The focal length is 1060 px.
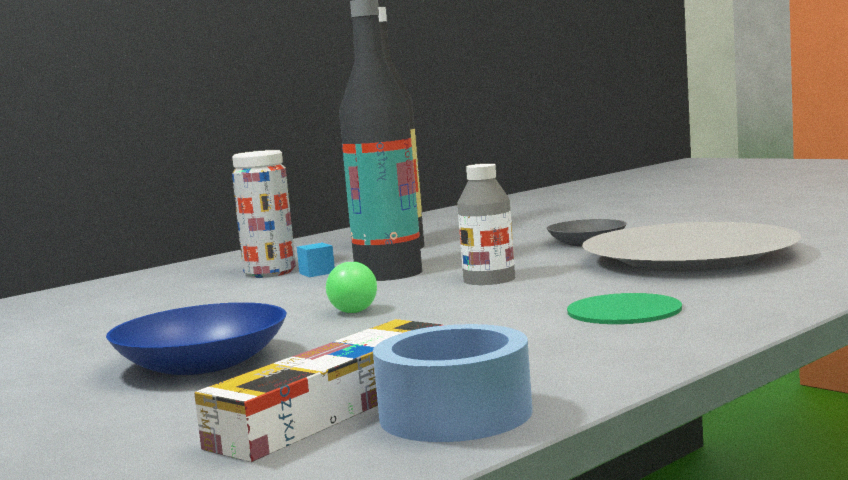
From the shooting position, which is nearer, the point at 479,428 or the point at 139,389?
the point at 479,428

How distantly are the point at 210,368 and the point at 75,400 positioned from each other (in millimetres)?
102

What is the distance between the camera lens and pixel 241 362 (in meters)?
0.87

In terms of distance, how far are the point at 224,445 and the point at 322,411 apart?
0.07 meters

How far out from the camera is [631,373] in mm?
750

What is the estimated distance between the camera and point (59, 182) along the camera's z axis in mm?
1275

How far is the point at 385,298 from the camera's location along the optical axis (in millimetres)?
1064

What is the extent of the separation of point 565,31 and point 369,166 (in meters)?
0.84

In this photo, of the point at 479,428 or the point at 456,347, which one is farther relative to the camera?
the point at 456,347

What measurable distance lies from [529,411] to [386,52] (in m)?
0.72

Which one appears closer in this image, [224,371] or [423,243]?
[224,371]

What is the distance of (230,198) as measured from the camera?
1.43m

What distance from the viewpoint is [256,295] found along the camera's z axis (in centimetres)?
113.3

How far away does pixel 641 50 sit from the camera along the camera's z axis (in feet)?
6.60

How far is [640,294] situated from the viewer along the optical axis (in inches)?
38.19

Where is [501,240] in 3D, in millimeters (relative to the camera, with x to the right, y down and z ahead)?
(79, 1, 1082)

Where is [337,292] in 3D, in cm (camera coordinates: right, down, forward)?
(-8.1, 4.9, 98.9)
